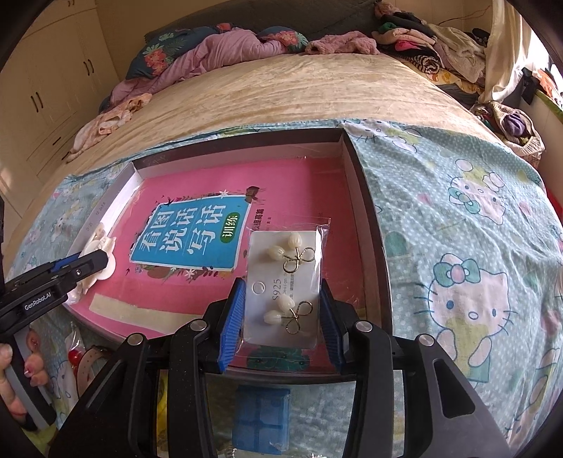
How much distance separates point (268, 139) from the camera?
9.00 inches

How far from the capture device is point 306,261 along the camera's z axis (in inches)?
4.32

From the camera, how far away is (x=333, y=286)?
0.139 metres

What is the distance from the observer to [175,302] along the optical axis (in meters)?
0.148

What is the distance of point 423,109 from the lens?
1.078 feet

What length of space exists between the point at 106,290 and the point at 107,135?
0.901 metres

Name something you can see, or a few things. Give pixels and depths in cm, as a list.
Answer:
- pink book (197, 232): 18.5 cm
- bagged earring card (286, 282): 10.7 cm

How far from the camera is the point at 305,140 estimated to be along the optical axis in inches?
8.81

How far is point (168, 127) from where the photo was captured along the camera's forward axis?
41.1cm

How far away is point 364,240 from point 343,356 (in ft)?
0.317

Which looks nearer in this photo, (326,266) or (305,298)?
(305,298)

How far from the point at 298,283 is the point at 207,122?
395mm

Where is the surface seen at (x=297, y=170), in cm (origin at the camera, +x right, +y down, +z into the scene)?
(1.9, -6.4, 22.4)

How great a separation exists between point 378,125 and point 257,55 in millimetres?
1137

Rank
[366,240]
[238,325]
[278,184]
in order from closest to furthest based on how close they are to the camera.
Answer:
[238,325], [366,240], [278,184]

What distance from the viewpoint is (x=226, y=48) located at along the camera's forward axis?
0.899 meters

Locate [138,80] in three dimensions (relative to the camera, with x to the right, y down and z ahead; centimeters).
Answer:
(-85.2, -91.3, 85.4)

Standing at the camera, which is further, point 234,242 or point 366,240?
point 234,242
